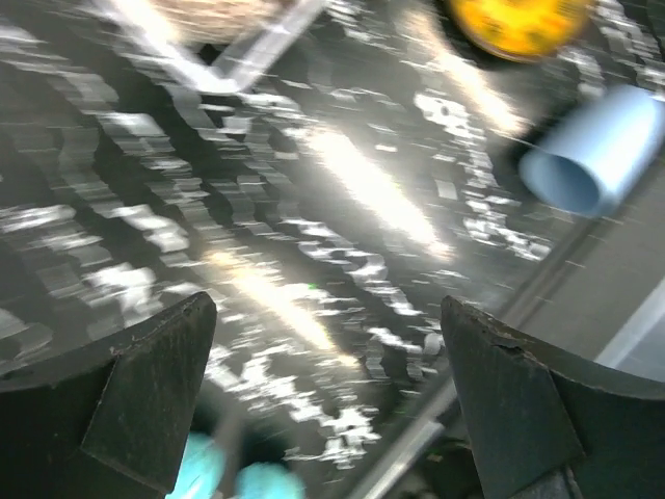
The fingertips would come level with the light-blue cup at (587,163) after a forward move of 192 mm.
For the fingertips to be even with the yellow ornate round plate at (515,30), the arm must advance 314 mm.
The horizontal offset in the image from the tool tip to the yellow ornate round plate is 167 mm to the right.
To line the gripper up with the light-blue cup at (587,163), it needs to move 211 mm to the right.
